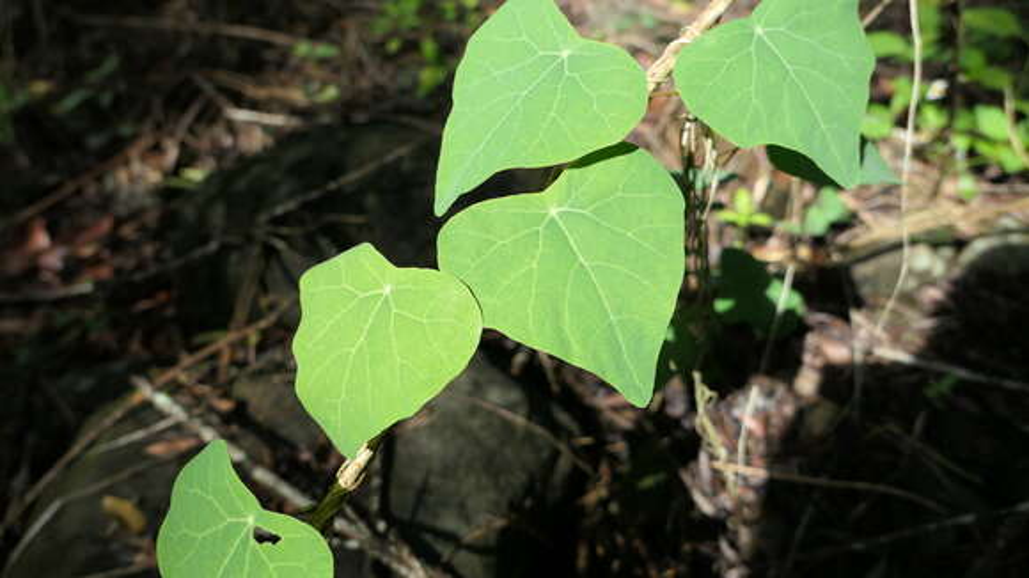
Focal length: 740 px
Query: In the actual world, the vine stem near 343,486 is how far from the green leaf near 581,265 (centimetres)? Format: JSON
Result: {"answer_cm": 11.0}
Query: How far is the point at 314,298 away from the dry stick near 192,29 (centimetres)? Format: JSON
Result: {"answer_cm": 77.8}
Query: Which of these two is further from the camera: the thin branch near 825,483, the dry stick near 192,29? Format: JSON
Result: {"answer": "dry stick"}
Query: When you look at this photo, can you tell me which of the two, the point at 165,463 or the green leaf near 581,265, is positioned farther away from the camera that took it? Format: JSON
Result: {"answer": "point at 165,463"}
